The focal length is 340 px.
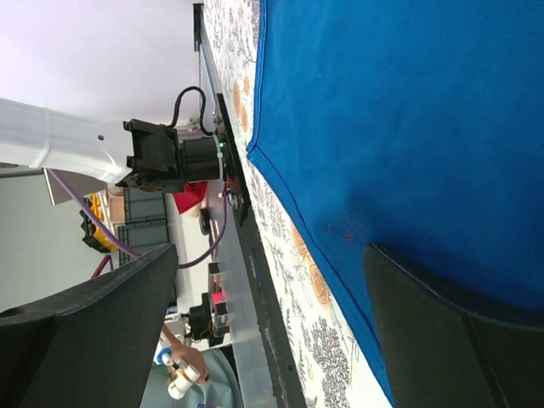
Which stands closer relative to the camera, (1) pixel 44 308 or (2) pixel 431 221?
(1) pixel 44 308

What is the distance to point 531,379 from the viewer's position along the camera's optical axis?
0.184ft

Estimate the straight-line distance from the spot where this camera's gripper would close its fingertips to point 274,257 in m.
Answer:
0.175

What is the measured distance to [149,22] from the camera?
0.589 metres

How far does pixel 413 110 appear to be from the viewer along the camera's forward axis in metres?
0.110

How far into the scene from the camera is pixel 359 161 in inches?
5.75

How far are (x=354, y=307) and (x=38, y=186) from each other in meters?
3.101

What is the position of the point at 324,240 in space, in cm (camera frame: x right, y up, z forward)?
(3.0, -1.9, 19.2)

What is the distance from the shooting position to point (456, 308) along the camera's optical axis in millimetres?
77

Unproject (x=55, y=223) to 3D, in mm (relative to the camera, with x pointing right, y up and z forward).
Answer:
(-1648, -123, 2516)

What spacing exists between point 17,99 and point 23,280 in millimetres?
2197

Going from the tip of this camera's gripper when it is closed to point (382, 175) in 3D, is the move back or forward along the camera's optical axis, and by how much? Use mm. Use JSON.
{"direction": "back", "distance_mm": 18}

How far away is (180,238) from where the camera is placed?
8.145 ft

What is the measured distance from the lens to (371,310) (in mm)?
153

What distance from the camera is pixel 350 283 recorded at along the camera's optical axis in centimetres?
16.8

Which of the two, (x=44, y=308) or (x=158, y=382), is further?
(x=158, y=382)

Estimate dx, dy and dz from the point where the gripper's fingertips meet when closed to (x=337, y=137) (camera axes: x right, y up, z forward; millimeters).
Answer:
(33, 54, 16)

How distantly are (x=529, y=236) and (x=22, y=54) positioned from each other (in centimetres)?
75.9

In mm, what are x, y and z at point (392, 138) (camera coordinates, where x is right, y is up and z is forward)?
(44, 26, 123)

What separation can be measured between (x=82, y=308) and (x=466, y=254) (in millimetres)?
104

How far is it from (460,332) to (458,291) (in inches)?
0.84

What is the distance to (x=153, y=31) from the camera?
605 millimetres

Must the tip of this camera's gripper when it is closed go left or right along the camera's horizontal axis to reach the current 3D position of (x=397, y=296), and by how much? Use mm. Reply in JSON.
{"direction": "right", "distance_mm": 42}

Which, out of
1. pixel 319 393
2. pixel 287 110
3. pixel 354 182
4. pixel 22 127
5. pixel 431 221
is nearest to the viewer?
pixel 431 221

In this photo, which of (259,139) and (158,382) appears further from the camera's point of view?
(158,382)

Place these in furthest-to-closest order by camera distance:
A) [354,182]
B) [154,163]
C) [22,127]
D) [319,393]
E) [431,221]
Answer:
[154,163], [22,127], [319,393], [354,182], [431,221]

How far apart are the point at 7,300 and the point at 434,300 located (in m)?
2.903
